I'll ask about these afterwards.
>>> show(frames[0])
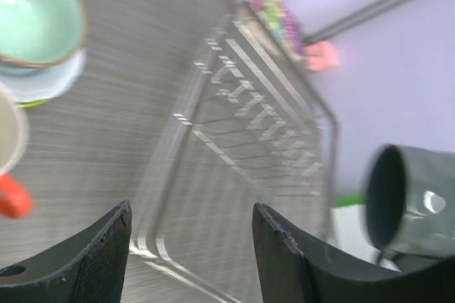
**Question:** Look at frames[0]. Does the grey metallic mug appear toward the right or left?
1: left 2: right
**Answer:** 2

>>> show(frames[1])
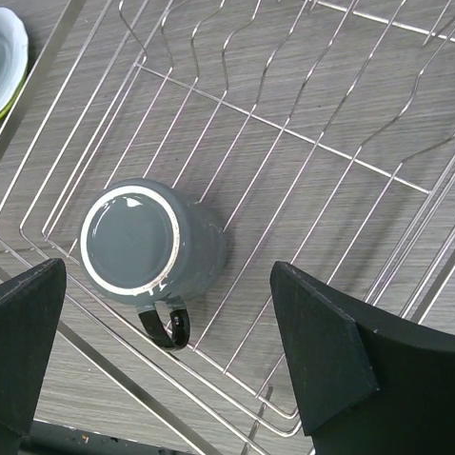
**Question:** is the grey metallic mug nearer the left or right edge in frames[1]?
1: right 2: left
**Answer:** 2

